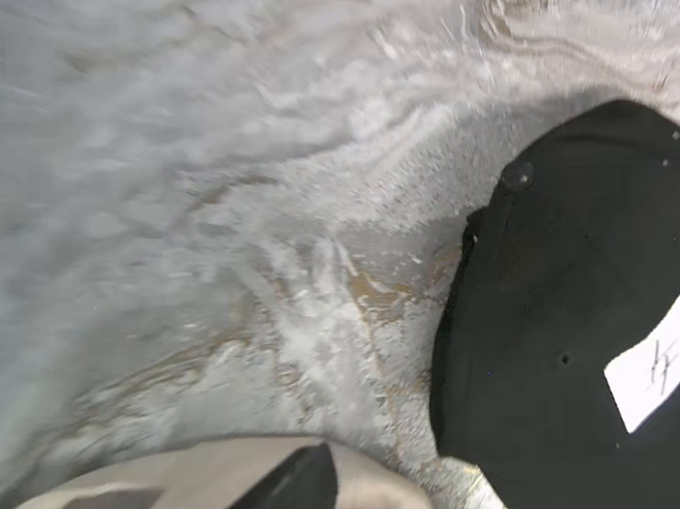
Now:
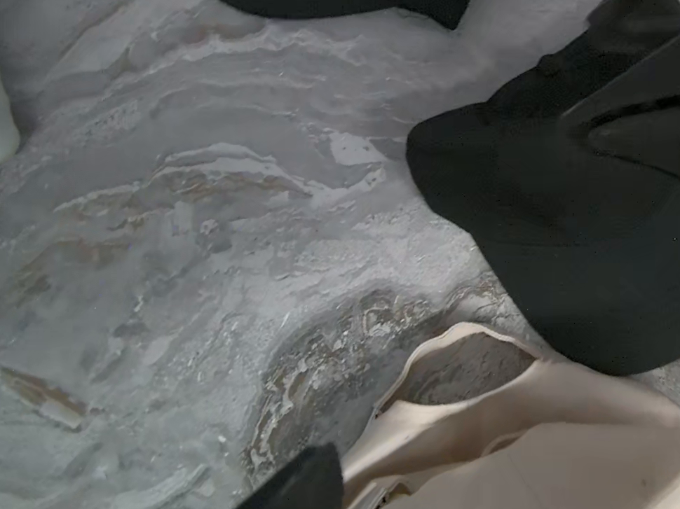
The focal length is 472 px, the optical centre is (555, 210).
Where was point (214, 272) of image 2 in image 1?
out of view
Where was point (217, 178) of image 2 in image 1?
out of view
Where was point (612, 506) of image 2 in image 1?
out of view
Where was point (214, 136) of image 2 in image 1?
out of view
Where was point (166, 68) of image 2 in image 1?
out of view
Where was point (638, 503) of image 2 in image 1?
out of view
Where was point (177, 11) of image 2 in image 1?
out of view
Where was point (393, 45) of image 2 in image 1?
out of view
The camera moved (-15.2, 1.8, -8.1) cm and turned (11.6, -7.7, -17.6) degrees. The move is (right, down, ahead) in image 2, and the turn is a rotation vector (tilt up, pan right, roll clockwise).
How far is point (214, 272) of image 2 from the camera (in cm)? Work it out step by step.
Match in image 1: out of view, so can't triangulate
Depth by eye ≈ 26.4 cm
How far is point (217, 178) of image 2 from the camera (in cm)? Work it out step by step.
Match in image 1: out of view, so can't triangulate
Depth by eye ≈ 27.7 cm
